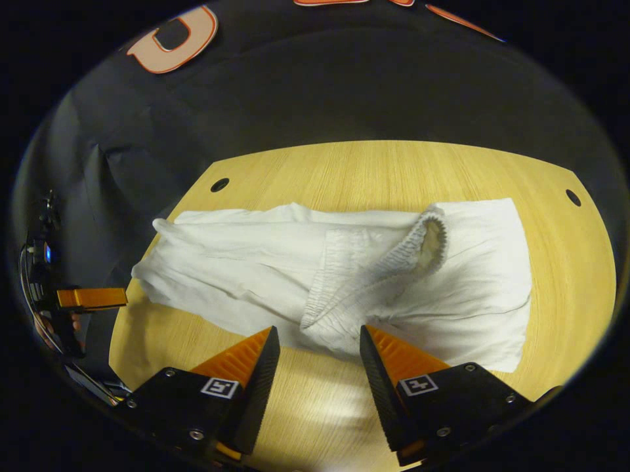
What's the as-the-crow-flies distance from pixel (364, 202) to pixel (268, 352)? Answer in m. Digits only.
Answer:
0.285
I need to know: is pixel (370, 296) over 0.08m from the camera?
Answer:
Yes
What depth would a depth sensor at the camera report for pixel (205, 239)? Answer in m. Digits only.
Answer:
0.328
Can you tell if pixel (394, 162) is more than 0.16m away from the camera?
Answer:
Yes
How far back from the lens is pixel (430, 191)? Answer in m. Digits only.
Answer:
0.306
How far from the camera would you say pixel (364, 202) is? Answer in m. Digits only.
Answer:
0.331
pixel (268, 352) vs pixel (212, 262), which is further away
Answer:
pixel (212, 262)
